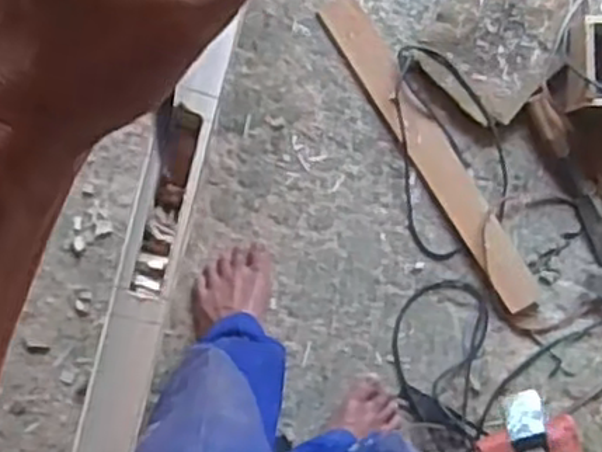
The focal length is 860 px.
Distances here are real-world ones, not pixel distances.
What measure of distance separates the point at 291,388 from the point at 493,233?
38.0cm

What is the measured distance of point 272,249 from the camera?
1.28m

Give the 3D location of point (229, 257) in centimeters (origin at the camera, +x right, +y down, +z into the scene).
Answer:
(-9.7, 4.7, 126.6)

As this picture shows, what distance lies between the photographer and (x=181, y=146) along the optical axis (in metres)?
0.55

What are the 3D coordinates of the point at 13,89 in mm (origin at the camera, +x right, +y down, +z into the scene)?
(-80, -38, 263)

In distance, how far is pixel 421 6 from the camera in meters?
1.28

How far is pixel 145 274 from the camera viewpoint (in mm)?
545

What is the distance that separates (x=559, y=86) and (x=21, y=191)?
1.11 metres

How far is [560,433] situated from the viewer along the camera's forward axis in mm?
1227

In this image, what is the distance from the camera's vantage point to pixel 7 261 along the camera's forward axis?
29.4 cm

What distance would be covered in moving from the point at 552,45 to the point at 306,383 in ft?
2.02

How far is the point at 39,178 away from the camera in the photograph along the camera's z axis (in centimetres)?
28.3

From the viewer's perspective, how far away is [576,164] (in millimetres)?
1277

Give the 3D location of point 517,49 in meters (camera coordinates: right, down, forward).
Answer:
(0.320, -0.257, 1.255)

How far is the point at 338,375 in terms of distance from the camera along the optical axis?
128.0cm
